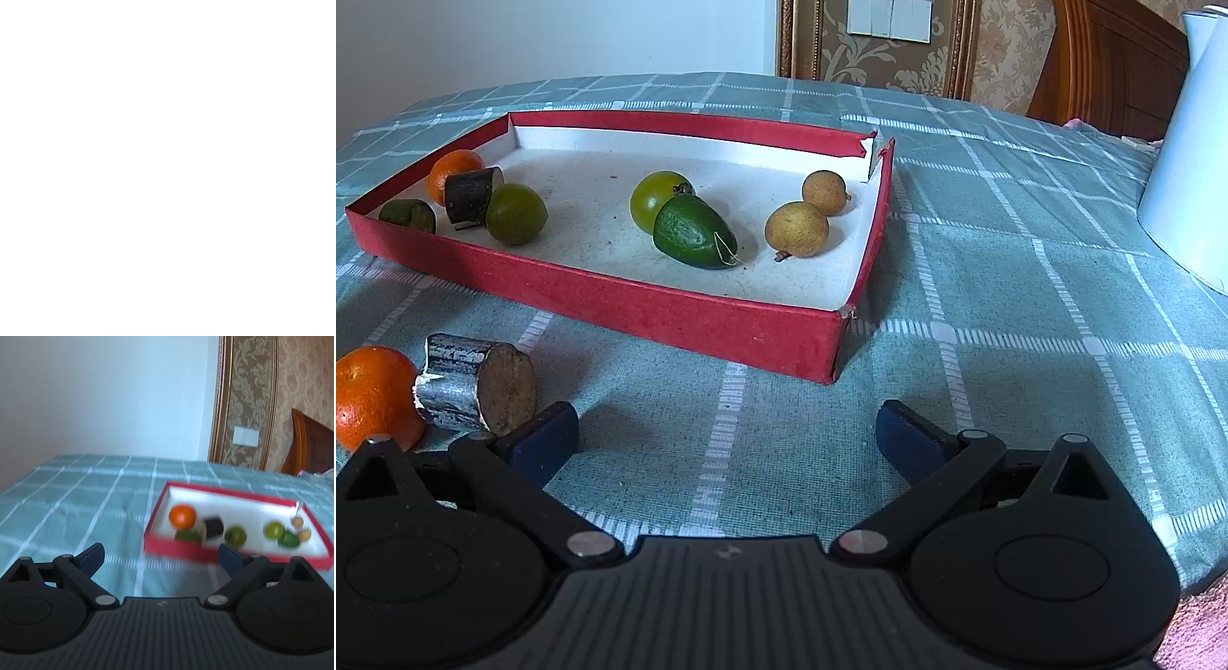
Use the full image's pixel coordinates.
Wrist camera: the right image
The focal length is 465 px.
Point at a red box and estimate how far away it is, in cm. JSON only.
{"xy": [634, 310], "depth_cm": 17.0}
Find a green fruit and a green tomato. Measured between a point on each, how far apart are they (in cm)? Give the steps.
Green fruit: at (515, 213), depth ≈ 22.3 cm
Green tomato: at (656, 199), depth ≈ 22.4 cm
Difference across the image ≈ 7.5 cm
Depth difference = 22.4 − 22.3 = 0.1 cm
Total distance = √(difference across the image² + depth difference²) = √(7.5² + 0.1²) = 7.5 cm
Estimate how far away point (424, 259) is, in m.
0.208
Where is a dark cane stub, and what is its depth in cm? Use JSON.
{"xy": [471, 194], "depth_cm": 23.5}
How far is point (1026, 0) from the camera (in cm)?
71.0
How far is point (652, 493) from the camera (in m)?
0.130
